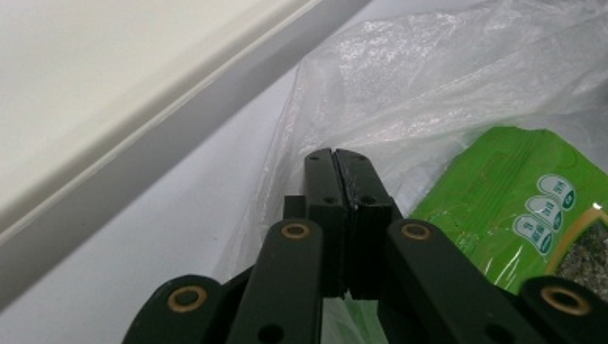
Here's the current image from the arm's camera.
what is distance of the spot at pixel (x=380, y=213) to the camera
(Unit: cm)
7.9 centimeters.
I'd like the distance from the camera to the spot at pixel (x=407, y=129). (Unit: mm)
111 millimeters.
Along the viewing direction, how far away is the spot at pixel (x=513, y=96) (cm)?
13.3 centimeters.
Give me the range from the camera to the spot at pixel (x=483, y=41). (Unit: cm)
14.2 centimeters.
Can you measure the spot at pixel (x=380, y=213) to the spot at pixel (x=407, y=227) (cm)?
0.8 centimeters.
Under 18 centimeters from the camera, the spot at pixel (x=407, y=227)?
Yep.
